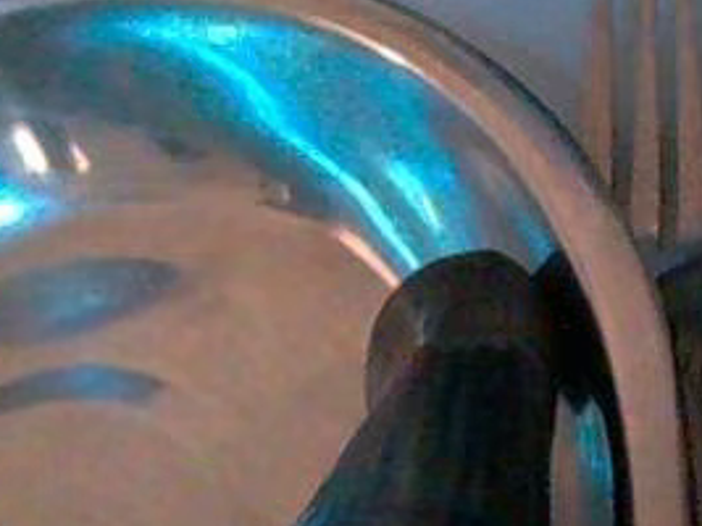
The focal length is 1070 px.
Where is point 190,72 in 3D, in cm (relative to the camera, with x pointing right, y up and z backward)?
(-1.9, 2.3, -13.0)

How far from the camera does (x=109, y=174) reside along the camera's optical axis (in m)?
0.145

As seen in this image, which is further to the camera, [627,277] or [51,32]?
[51,32]

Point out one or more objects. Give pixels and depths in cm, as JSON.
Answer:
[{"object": "steel plate", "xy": [9, 485], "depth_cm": 13.1}]

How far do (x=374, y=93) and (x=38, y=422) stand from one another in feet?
0.193

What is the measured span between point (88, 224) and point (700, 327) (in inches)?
3.64

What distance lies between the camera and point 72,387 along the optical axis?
0.137 meters

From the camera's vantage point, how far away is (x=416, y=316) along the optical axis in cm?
8.5

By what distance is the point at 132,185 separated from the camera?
5.65 inches

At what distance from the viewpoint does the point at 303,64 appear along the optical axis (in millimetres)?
119

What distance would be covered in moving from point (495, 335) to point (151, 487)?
6.1cm

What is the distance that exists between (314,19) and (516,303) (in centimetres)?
4.7

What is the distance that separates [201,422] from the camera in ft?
0.425

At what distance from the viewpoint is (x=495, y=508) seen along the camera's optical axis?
64mm

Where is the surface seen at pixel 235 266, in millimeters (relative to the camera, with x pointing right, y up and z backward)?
(-14, 0, -137)

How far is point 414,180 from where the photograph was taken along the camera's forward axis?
0.380 ft

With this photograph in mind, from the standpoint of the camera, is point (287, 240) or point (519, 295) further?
point (287, 240)
